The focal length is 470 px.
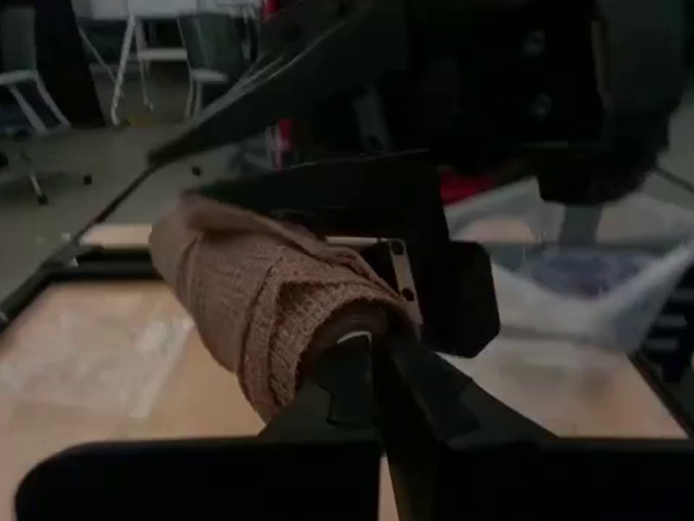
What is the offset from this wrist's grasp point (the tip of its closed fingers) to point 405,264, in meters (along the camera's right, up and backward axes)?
(0.011, 0.019, -0.048)

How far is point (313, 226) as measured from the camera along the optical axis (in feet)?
0.478

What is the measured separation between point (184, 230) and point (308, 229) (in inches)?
1.43

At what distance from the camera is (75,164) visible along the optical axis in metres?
3.717

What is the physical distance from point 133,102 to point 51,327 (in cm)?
483.3

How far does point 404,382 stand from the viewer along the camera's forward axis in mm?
77

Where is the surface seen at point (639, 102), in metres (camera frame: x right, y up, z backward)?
(0.084, 0.045, -0.134)

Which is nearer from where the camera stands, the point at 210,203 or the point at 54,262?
the point at 210,203

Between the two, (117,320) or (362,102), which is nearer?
(362,102)

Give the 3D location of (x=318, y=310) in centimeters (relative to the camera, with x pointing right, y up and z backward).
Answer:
(-0.6, -1.1, -9.9)

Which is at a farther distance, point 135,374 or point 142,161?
point 142,161

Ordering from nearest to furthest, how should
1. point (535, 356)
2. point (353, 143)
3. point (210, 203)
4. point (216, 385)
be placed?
point (210, 203) → point (353, 143) → point (535, 356) → point (216, 385)

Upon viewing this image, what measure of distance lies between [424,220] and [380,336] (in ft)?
0.225

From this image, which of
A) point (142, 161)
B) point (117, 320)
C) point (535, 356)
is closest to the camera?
point (535, 356)

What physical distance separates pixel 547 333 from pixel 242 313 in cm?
34.3

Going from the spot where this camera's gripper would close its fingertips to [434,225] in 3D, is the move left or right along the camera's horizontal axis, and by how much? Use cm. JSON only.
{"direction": "right", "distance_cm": 2.1}

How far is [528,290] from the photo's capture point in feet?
1.184

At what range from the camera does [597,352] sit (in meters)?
0.471

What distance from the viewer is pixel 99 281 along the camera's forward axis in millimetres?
662

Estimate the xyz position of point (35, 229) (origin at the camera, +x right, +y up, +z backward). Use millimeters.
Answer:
(-1829, 182, -2692)

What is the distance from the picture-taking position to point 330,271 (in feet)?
0.362

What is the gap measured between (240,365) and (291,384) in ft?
0.069

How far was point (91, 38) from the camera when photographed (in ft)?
14.252

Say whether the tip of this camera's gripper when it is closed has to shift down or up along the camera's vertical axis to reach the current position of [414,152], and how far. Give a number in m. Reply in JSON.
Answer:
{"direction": "up", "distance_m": 0.055}

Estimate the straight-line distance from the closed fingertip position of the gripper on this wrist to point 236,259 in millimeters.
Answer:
44

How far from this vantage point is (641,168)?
0.486ft
